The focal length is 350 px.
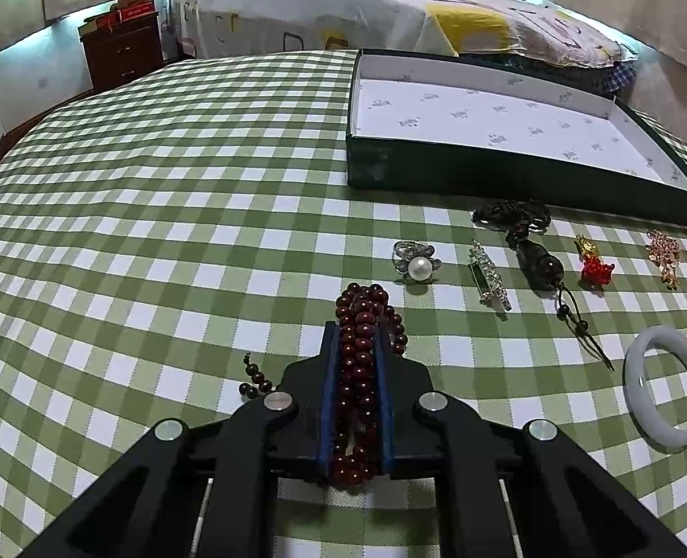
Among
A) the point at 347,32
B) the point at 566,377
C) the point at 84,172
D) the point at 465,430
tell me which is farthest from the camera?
the point at 347,32

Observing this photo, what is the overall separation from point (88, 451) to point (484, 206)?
23.8 centimetres

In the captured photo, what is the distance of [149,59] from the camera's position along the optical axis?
58.43 inches

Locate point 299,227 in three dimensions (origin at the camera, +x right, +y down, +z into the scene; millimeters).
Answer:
(-24, -28, 188)

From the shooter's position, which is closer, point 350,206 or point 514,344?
point 514,344

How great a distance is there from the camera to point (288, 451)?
0.065 meters

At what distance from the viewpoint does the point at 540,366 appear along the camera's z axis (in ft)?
0.443

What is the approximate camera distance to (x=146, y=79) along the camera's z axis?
375 mm

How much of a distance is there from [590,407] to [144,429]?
0.185 m

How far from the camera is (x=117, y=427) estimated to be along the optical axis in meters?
0.114

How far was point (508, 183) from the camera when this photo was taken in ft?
0.643

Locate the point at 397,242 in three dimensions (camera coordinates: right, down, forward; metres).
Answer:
(0.027, -0.018, 0.177)

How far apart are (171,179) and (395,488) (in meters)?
0.225

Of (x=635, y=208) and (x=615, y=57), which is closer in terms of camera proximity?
(x=635, y=208)

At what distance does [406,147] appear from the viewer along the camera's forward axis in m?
0.183

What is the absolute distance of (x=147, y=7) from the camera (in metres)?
1.272

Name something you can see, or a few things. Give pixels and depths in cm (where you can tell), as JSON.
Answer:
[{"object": "dark red bead bracelet", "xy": [360, 375]}, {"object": "cord", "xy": [540, 257]}, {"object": "pearl ring", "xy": [417, 263]}, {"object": "crystal clip", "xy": [489, 274], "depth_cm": 16.2}]

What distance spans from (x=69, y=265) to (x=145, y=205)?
0.065m
